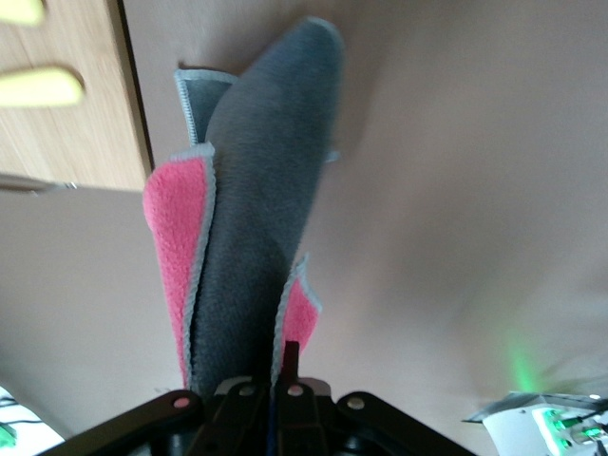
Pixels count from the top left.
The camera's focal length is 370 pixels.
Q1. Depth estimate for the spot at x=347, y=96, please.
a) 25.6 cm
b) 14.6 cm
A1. a)

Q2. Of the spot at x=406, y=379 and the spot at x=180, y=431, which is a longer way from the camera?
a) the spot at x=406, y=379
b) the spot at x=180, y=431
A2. a)

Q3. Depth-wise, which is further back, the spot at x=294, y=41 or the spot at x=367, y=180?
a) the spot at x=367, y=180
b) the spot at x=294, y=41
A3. a)

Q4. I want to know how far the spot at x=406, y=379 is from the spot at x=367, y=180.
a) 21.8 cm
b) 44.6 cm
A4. b)

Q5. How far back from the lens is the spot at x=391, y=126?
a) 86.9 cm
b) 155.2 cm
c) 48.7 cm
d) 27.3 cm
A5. d)

